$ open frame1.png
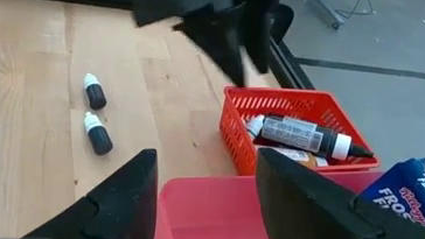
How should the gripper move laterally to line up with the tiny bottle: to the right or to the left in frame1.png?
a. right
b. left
b
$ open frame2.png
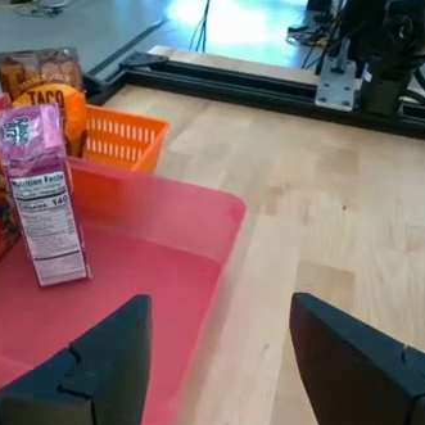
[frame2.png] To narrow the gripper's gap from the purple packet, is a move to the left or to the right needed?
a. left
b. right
a
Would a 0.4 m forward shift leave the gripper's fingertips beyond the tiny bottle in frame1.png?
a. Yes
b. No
a
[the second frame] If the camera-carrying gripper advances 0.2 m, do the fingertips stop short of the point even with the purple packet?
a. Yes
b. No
b
